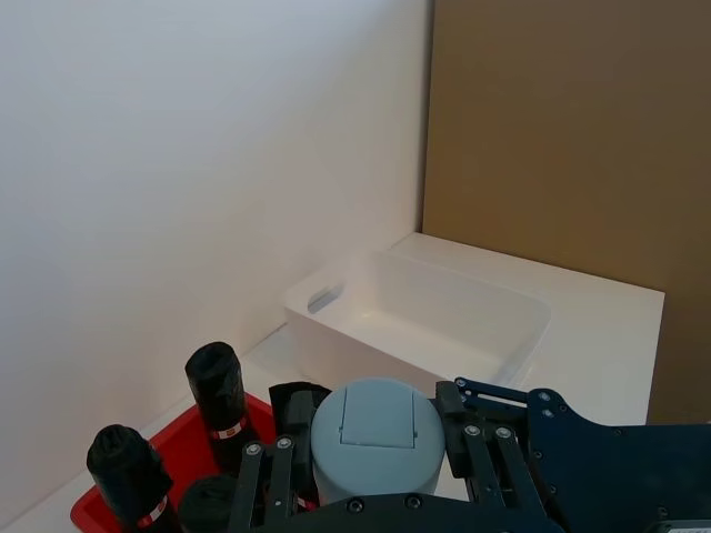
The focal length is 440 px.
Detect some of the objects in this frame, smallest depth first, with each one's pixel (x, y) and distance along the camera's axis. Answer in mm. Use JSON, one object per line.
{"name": "black bag roll", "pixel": [204, 506], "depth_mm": 258}
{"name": "black bag roll", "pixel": [128, 473], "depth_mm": 303}
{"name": "black bag roll", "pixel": [213, 372], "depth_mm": 369}
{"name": "red plastic bin", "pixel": [183, 446], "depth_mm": 441}
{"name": "white plastic bin", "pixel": [420, 324], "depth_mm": 656}

